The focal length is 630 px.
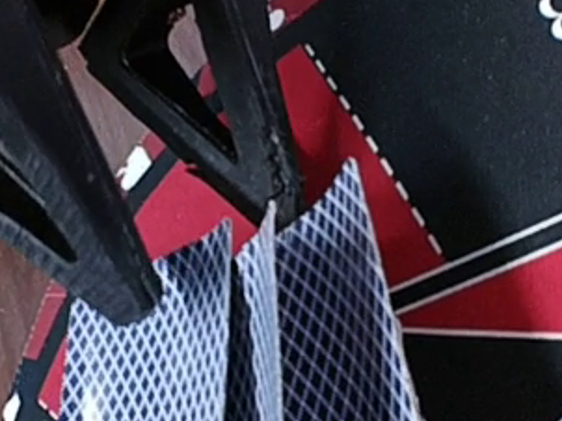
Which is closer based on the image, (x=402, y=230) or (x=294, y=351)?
(x=294, y=351)

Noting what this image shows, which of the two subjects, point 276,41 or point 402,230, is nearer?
point 402,230

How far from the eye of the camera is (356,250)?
0.13m

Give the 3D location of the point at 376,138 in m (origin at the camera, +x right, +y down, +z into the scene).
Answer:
(0.022, -0.017, 0.146)

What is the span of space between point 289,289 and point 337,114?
0.173 feet

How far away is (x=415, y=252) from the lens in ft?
0.43

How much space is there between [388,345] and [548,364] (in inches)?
1.19

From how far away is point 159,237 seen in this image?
17.9cm

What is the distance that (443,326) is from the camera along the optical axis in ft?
0.40

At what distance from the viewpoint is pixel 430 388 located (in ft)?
0.39

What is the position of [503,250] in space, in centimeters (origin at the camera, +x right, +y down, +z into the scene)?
(4.4, 0.7, 11.9)

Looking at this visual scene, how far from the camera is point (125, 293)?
0.352 feet

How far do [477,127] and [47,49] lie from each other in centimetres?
8.8

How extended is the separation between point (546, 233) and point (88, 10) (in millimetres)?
123

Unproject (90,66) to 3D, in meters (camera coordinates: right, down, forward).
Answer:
(-0.052, -0.040, 0.166)

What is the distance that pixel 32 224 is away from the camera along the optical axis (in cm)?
11.6

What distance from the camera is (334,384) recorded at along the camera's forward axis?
0.11 meters

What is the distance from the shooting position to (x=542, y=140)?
122 millimetres

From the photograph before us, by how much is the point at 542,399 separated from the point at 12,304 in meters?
0.19

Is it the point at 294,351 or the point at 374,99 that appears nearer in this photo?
the point at 294,351

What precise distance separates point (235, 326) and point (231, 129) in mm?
45

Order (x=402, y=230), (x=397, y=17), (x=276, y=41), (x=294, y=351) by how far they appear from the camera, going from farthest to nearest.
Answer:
(x=276, y=41) → (x=397, y=17) → (x=402, y=230) → (x=294, y=351)

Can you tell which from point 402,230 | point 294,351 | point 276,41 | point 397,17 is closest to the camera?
point 294,351
